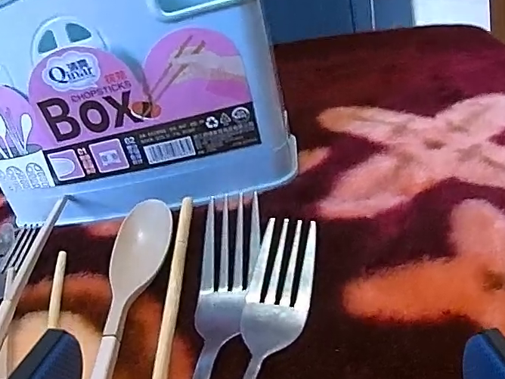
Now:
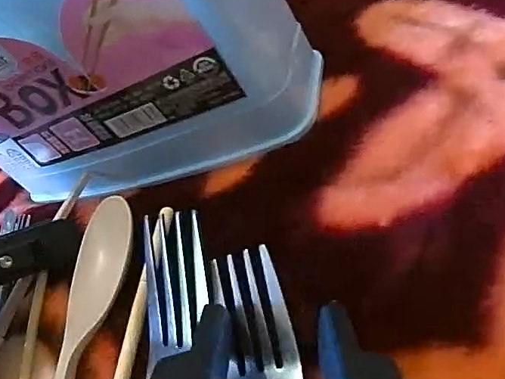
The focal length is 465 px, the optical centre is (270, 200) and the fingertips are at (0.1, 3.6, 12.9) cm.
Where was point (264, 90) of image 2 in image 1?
[273, 142]
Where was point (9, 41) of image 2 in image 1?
[105, 56]
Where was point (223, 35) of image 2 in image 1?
[258, 96]
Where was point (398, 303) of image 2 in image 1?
[394, 247]
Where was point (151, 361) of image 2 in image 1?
[201, 305]
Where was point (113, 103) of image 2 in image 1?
[159, 131]
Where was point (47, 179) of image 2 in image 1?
[47, 202]
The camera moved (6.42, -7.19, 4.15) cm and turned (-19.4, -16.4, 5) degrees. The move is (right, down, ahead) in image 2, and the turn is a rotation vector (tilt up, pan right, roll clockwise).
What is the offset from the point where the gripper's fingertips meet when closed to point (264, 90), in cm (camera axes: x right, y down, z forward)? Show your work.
Same point in image 1: (273, 142)
Lens distortion: small
Corrected for the turn = (273, 142) rotated by (19.4, 16.4, -5) degrees = (406, -46)
Shift in x = 406 − 264 = 142 px
Pixels from centre = 406 − 270 = 136 px
Depth = (focal length × move right − pixels from centre × move ahead) ÷ shift = (465 × 6.42 − 136 × 4.15) ÷ 142 = (2985.3 − 564.4) ÷ 142 = 2420.9 ÷ 142 = 17.0 cm
Right of the camera = (x − centre x) × depth ÷ focal length = (264 − 270) × 17.0 ÷ 465 = -0.2 cm
Down from the camera = (y − centre y) × depth ÷ focal length = (90 − 200) × 17.0 ÷ 465 = -4.0 cm
Offset = (right, down, depth) − fingertips = (-0.2, -4.0, 17.0) − (0.1, 3.6, 12.9) = (-0.3, -7.6, 4.1) cm
Would closing now pinch that exact spot? no
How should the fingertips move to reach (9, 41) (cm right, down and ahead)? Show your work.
Same point in image 1: (105, 56)
Lens distortion: too large to triangulate
Depth by eye ≈ 14.9 cm
Right of the camera ≈ -10.0 cm
Down from the camera ≈ -6.0 cm
Offset = (right, down, depth) − fingertips = (-10.0, -6.0, 14.9) − (0.1, 3.6, 12.9) = (-10.1, -9.6, 2.0) cm
Would closing now pinch that exact spot? no
